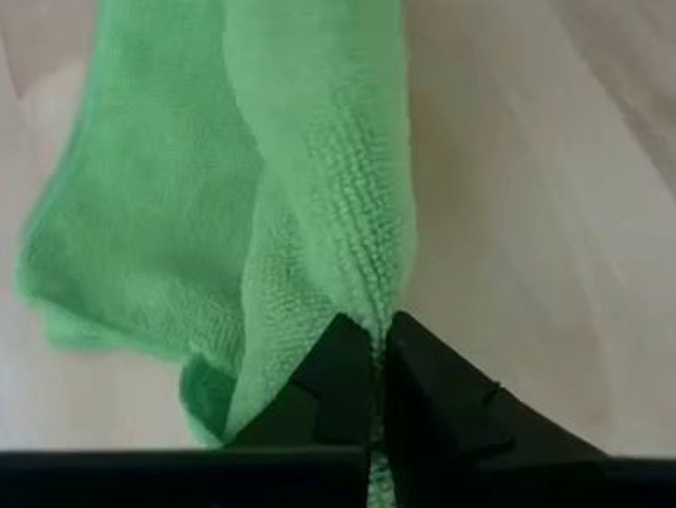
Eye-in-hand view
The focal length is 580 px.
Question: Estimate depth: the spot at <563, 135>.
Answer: 161mm

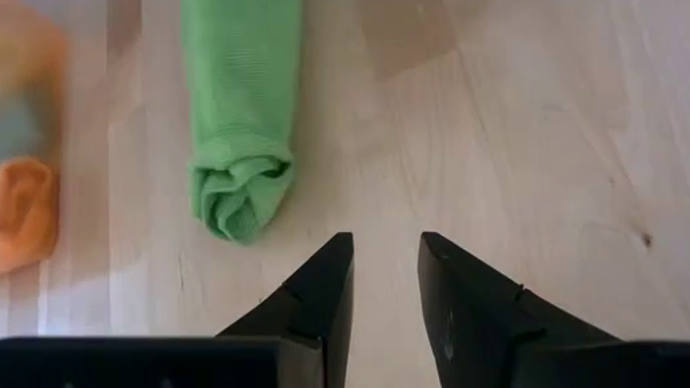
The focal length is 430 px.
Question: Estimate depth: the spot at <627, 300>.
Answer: 167mm

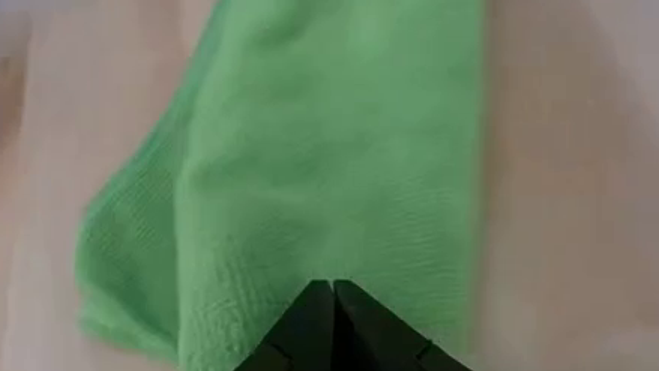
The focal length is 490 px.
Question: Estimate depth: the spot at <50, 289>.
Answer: 181mm

